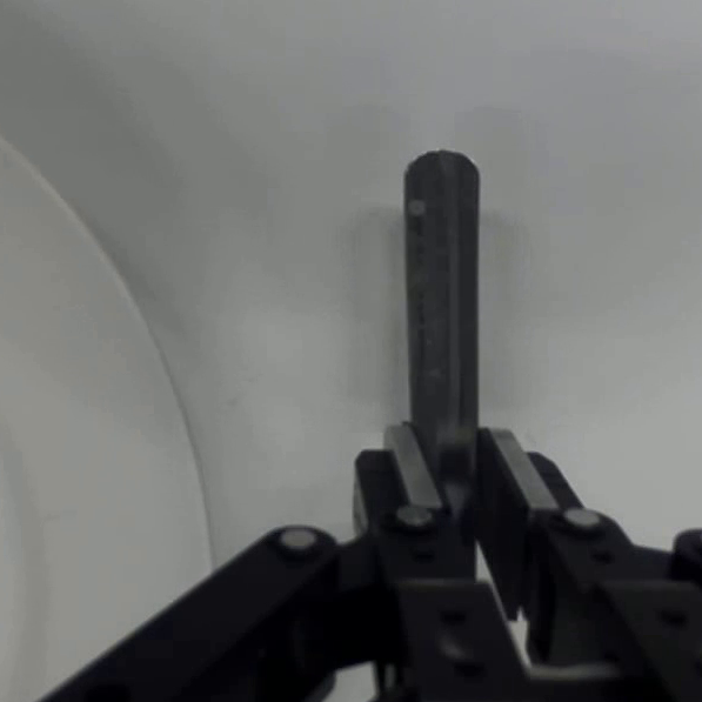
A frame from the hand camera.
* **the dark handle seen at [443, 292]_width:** 1.5 centimeters
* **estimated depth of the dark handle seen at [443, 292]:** 16.5 centimeters
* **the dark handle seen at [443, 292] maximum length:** 6.5 centimeters
